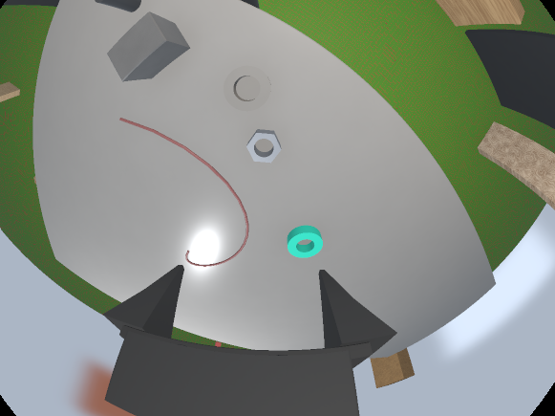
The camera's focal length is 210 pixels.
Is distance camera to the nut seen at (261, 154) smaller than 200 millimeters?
No.

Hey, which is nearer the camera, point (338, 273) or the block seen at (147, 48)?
The block seen at (147, 48).

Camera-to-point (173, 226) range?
349 millimeters from the camera.

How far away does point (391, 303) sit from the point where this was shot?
I'd estimate 550 millimeters.

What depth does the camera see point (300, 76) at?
It's roughly 220 millimeters from the lens.

